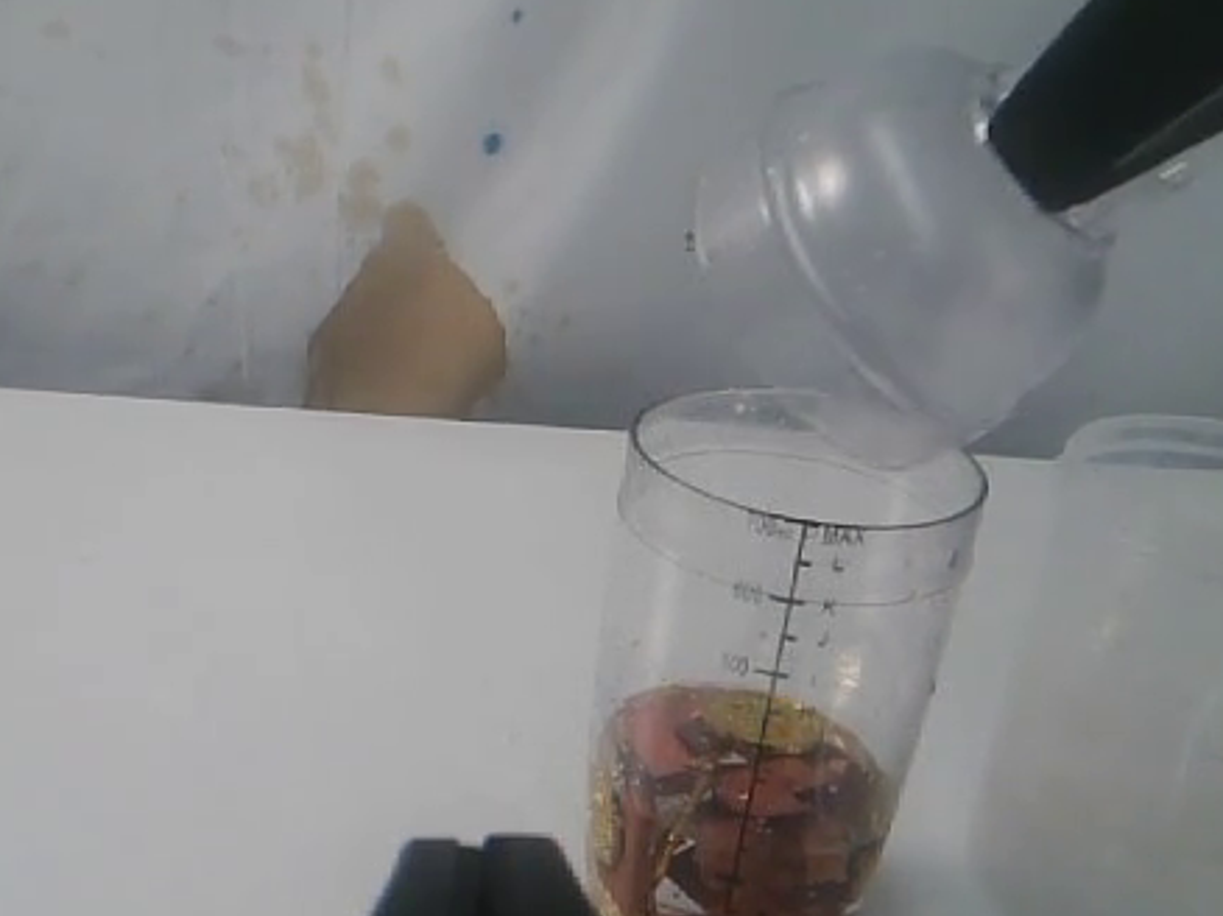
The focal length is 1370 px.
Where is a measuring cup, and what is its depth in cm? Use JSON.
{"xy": [786, 573], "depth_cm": 30.1}
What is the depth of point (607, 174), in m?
0.72
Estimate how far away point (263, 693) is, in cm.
49.4
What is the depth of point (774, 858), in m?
0.34
